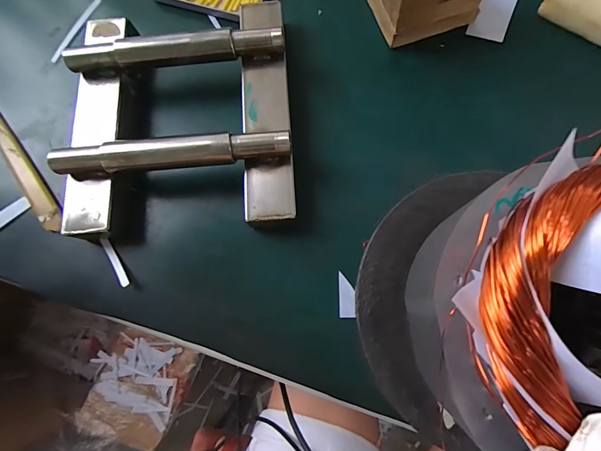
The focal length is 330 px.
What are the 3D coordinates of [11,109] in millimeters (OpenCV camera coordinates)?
(-282, -115, 330)

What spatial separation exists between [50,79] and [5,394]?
2.444ft

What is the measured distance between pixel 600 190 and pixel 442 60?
0.23 metres

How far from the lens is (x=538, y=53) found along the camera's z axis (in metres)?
0.28

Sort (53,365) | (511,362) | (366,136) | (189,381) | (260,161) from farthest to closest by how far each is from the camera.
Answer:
1. (53,365)
2. (189,381)
3. (366,136)
4. (260,161)
5. (511,362)

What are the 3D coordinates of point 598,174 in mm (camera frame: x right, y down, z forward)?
(107, -19, 116)

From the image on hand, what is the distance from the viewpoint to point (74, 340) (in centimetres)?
84.5

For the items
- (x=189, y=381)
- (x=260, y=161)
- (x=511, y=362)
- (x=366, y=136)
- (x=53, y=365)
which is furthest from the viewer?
(x=53, y=365)

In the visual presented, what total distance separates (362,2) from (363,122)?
0.13 m

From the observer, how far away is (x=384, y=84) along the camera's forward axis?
29.1 centimetres

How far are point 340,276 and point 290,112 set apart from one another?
0.14m

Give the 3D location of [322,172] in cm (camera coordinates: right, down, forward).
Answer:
(1.9, -4.5, 27.4)

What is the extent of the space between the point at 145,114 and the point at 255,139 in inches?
5.10

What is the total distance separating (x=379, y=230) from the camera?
0.834 ft

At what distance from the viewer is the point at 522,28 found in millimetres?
288

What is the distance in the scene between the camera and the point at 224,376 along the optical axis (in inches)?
37.22

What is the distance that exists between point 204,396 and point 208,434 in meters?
0.48

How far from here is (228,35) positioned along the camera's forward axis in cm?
26.0

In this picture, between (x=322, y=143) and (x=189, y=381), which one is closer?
(x=322, y=143)

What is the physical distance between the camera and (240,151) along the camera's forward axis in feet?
0.81

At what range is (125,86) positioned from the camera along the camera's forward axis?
0.29m

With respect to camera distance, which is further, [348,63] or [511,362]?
[348,63]

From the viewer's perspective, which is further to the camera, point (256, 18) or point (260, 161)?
point (256, 18)
